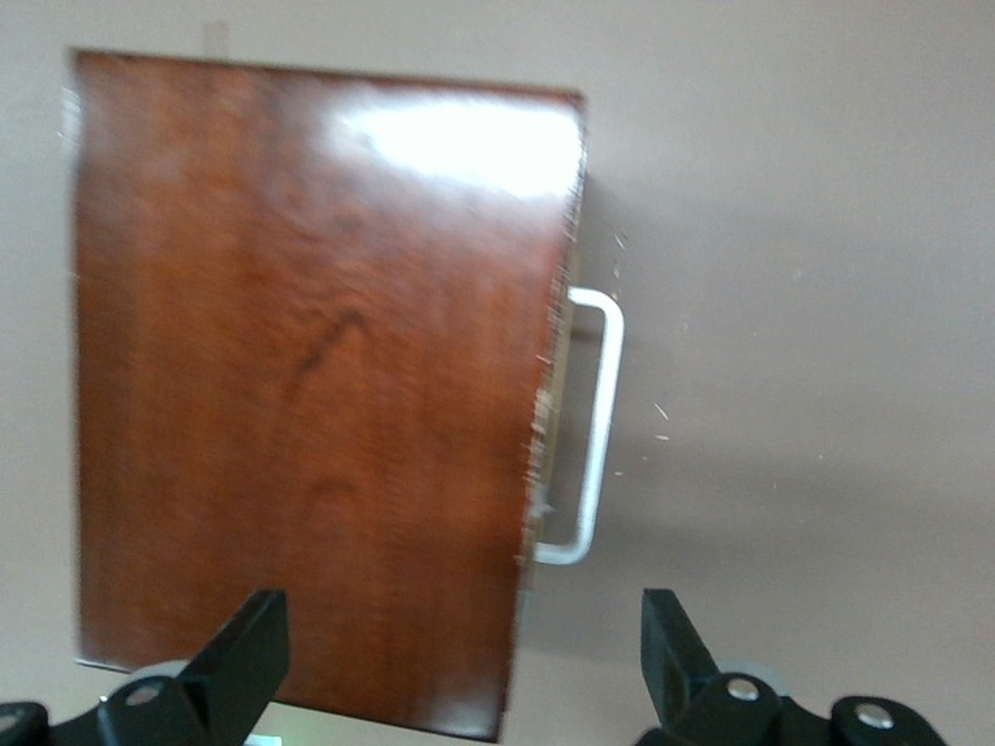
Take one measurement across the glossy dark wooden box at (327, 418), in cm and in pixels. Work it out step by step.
Actual span ~ 34.0 cm
Opposite edges: (304, 707), (355, 74)
Span in the image = sqrt((355 - 304)**2 + (707 - 74)**2) = 635 px
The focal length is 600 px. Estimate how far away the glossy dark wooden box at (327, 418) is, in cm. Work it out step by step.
Depth = focal length * actual span / span in the image = 600 * 34.0 / 635 = 32.1 cm
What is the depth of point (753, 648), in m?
0.53
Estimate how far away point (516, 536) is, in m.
0.31
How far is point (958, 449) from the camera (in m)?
0.48
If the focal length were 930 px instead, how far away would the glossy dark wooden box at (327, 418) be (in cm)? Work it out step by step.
Depth = focal length * actual span / span in the image = 930 * 34.0 / 635 = 49.8 cm
